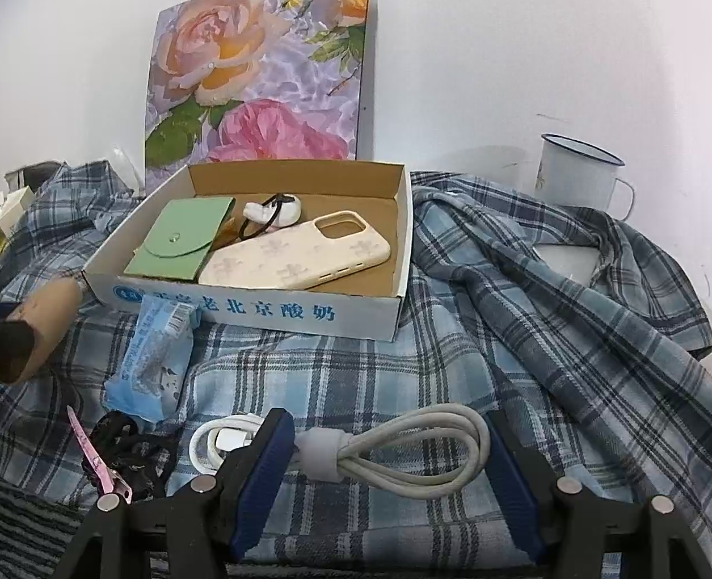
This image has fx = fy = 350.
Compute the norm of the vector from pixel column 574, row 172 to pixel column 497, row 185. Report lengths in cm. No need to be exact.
9 cm
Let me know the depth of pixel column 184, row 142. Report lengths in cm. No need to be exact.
38 cm
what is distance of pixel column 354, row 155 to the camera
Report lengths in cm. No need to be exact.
36 cm
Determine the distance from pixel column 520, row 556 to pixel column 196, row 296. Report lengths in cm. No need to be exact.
22 cm
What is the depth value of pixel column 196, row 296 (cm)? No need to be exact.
20 cm
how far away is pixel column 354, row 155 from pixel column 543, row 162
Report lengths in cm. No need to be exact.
22 cm
